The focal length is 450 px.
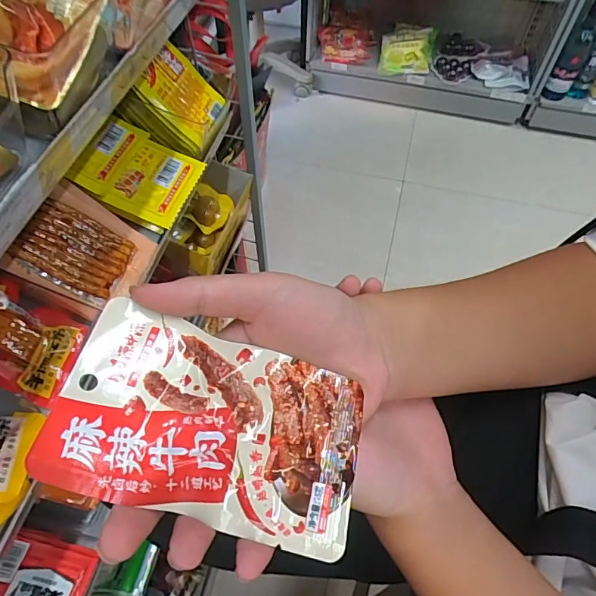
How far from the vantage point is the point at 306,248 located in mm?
1243

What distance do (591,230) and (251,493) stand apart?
315 mm

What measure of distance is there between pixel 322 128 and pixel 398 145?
257 millimetres

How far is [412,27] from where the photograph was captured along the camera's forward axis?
1.608 m

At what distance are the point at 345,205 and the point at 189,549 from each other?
122.6 cm

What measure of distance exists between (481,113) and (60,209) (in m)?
1.526

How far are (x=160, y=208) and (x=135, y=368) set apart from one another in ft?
0.809

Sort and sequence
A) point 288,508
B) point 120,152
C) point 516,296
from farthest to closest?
point 120,152 → point 516,296 → point 288,508

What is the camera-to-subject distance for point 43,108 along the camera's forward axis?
0.801 feet

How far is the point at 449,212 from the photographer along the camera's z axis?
4.328ft

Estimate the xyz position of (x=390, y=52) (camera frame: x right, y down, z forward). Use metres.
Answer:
(0.309, -0.818, 1.506)

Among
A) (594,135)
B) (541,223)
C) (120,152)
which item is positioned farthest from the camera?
(594,135)

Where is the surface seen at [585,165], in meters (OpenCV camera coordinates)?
(0.943, -0.435, 1.480)

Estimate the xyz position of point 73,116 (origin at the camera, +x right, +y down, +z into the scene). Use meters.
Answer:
(-0.129, -0.105, 0.260)

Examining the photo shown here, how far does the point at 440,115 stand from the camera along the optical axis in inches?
61.65

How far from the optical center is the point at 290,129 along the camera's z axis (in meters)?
1.480

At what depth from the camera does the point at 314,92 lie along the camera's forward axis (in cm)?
162.7

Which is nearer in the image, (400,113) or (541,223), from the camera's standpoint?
(541,223)

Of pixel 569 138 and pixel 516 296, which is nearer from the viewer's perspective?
pixel 516 296

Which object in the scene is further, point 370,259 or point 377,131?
point 377,131

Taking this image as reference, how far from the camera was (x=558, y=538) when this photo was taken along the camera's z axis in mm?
269

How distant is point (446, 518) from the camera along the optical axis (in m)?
0.251

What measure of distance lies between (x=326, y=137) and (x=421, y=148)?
313mm
